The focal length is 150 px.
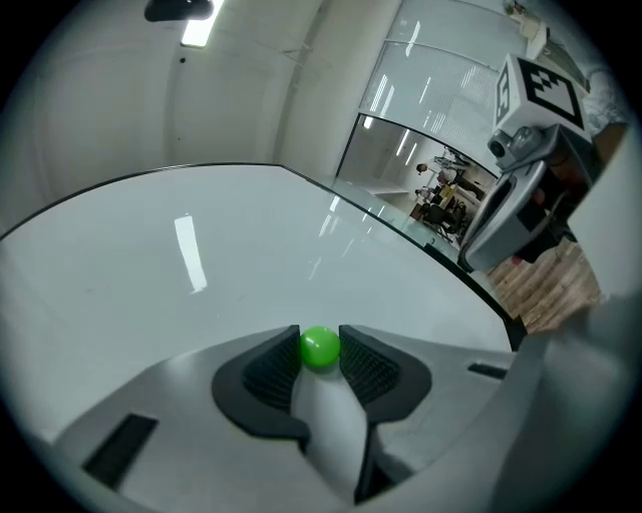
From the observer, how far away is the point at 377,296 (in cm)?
16.8

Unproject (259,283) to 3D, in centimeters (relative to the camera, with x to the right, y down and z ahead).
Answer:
(-5.6, 2.7, 13.2)

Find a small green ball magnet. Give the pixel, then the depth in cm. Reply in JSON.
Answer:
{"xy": [319, 348], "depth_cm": 9.6}

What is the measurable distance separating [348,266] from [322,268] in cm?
3.8

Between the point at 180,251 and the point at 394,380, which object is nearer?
the point at 394,380

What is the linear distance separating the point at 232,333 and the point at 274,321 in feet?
0.107

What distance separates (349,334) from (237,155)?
2704mm

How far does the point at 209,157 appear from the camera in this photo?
1607 mm

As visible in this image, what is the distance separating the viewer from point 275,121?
1.914m

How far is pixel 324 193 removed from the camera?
1.319 feet

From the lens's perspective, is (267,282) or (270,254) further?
(270,254)

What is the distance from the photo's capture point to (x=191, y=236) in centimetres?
14.2

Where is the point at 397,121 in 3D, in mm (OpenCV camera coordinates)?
(1232, -2129, 1818)

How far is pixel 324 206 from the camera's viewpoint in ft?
1.067

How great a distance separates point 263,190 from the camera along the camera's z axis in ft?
0.967

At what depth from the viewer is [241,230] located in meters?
0.178

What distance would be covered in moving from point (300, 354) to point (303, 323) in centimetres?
2.5

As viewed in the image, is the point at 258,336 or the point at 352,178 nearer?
the point at 258,336
